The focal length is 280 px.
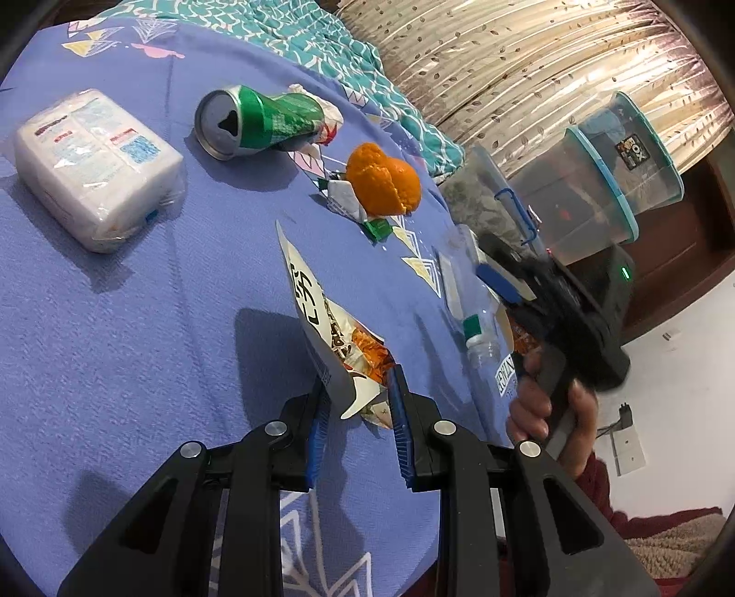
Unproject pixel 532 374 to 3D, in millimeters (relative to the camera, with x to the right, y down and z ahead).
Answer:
(156, 59, 217)

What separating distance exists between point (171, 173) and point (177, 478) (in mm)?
131

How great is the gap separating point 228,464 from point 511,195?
75.0 cm

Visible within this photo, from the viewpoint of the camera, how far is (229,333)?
0.428 ft

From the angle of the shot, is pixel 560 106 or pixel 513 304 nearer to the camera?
pixel 513 304

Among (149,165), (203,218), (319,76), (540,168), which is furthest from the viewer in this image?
(540,168)

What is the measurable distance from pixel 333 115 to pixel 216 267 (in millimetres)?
227

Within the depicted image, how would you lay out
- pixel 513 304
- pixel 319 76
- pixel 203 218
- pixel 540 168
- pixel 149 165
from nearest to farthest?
1. pixel 149 165
2. pixel 203 218
3. pixel 513 304
4. pixel 319 76
5. pixel 540 168

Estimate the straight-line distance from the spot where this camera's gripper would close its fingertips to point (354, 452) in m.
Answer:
0.058

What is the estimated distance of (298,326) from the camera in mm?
167

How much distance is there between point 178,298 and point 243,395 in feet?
0.185

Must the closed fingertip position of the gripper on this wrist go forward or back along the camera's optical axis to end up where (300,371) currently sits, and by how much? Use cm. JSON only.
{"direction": "forward", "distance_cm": 2.3}

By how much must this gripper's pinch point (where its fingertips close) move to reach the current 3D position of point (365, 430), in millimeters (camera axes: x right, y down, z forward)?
(4, 43, 40)

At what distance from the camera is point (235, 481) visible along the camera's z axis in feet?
0.178

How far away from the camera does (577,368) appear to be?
0.183 metres

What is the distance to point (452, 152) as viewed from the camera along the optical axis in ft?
2.862

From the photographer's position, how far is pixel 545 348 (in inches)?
8.38

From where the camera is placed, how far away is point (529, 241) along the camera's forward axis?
0.595 metres

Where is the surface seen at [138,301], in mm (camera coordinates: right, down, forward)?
(-100, -3, 99)

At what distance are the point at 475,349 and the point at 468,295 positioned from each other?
0.071 meters

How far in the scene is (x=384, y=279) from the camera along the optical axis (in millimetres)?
265

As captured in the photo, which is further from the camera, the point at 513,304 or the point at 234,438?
the point at 513,304

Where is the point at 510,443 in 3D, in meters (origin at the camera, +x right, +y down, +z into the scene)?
(0.218, 0.195, 0.335)

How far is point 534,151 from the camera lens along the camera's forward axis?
1014 mm

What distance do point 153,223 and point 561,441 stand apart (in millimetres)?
328

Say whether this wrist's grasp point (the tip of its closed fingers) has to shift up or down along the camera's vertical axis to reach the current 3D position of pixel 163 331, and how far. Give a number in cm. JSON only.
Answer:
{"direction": "up", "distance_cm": 2.5}

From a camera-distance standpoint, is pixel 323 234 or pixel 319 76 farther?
pixel 319 76
